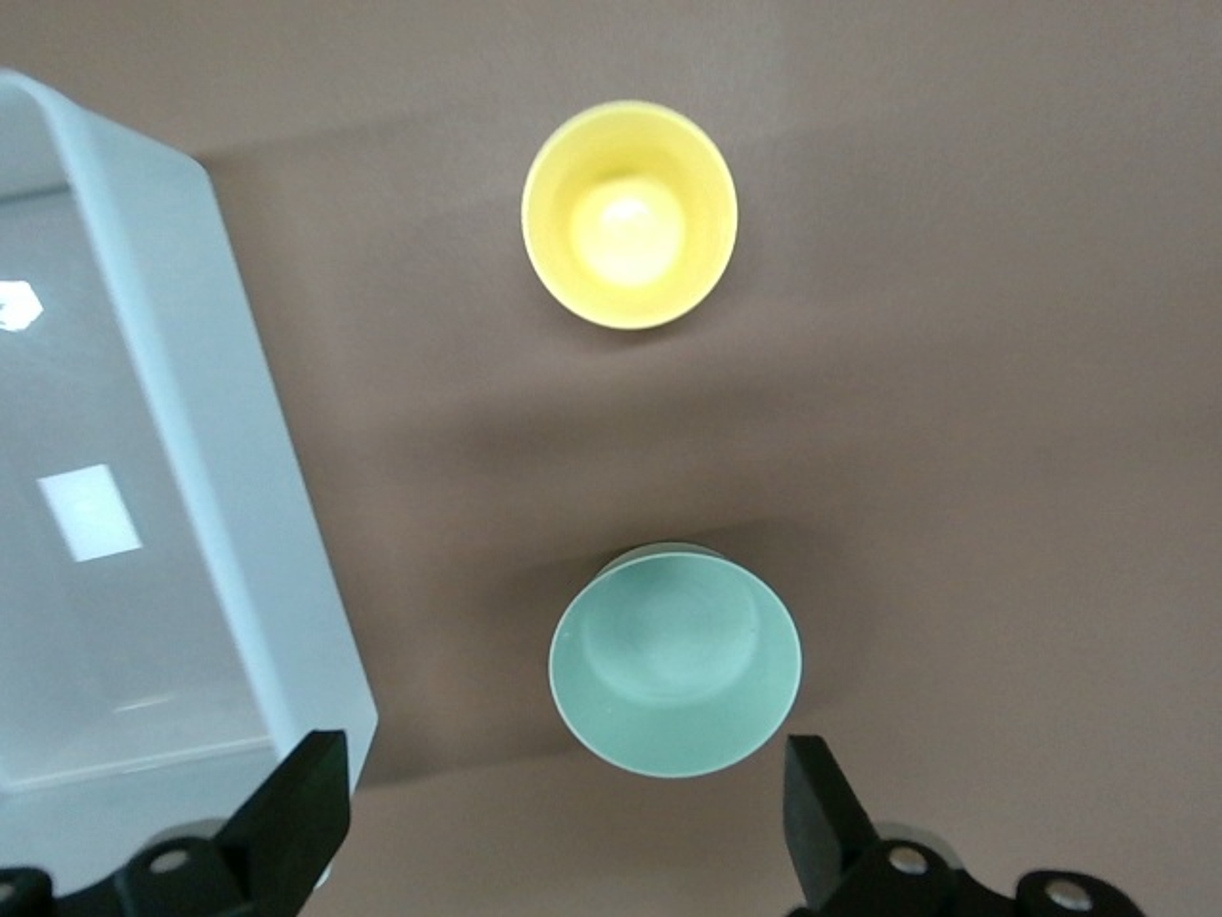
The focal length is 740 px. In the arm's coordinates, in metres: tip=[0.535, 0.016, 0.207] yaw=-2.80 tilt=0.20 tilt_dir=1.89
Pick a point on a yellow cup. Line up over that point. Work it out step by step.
Yellow cup: pixel (631, 205)
Going straight down, the gripper lands at: (597, 468)
Offset right in the image ≈ 0.018 m
Offset up in the image ≈ 0.124 m
Image right, in the arm's axes = (cos(yaw), sin(yaw)) = (cos(-2.80), sin(-2.80)) = (-0.942, -0.335)
Image up, in the arm's axes = (-sin(yaw), cos(yaw)) = (0.335, -0.942)
Move = offset right × image right + offset up × image up = 0.018 × (-0.942, -0.335) + 0.124 × (0.335, -0.942) = (0.025, -0.123) m
Goal = tip + move = (0.535, 0.016) + (0.025, -0.123) = (0.560, -0.107) m
Distance to move = √(0.025² + (-0.123)²) = 0.126 m
Lined up already (within 0.02 m)? 0.126 ≥ 0.02, so no
